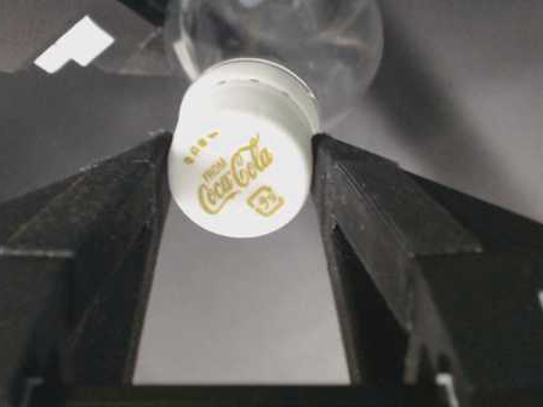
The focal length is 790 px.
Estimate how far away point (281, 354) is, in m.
0.44
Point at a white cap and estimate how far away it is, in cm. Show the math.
Position in the image: (241, 152)
Edge pixels: (229, 236), (256, 59)
Apparent size = sqrt((256 - 229)**2 + (236 - 59)**2) = 179 px
Real size ~ 4.0 cm
Distance from the camera = focal length * real size / apparent size = 790 * 4.0 / 179 = 17.7 cm
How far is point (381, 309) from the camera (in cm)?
12.2
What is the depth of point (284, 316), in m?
0.43
